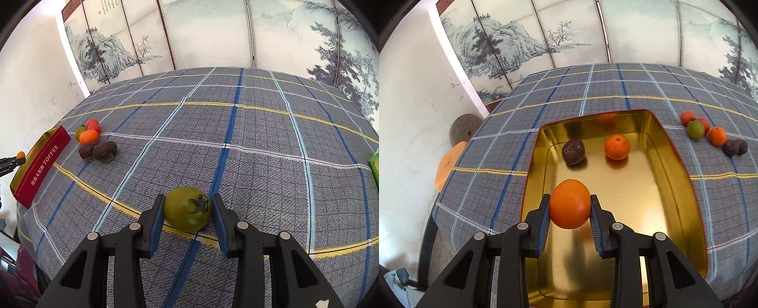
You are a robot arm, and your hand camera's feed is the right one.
Tell me if the orange at <569, 207> would slide into a 0.52 in opening without touching the sides. Return a boolean. -> False
Checking: how far is the orange at <569, 207> from my camera right now? -> About 3.8 in from the camera.
Could you figure out which of the tin at <684, 180> and the desk at <592, 95> is farther away? -> The farther one is the desk.
